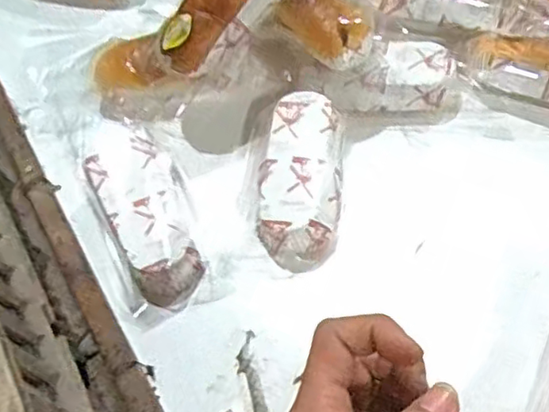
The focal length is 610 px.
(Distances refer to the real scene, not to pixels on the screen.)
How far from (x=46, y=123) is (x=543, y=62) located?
18.68 inches

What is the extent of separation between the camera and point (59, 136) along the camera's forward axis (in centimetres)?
63.8

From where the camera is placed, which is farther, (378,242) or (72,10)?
(72,10)

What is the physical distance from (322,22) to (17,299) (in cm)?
32.6

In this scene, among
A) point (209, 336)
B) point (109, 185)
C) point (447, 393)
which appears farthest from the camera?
point (109, 185)

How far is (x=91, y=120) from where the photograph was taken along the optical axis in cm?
63.6

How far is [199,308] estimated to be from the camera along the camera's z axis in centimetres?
50.2

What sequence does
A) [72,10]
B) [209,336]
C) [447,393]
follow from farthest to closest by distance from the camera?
[72,10] > [209,336] > [447,393]

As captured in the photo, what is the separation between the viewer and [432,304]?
467mm

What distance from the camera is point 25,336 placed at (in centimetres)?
44.5

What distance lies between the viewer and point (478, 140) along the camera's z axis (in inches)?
21.32

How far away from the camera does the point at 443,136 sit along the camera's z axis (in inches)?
21.71

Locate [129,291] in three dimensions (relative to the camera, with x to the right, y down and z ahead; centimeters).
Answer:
(-11.2, 7.0, 51.4)

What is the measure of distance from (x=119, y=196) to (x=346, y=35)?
233 millimetres

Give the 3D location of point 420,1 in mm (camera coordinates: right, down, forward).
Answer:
(138, -192, 569)

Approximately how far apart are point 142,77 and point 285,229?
22.4 centimetres

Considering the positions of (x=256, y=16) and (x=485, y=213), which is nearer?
(x=485, y=213)

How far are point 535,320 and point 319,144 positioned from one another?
0.229 meters

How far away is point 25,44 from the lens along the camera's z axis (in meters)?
0.665

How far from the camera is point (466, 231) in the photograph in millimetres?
495

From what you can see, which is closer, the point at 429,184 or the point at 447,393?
the point at 447,393

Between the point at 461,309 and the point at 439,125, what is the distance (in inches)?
7.38

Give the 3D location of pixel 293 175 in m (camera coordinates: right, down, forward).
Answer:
(0.018, -0.025, 0.507)
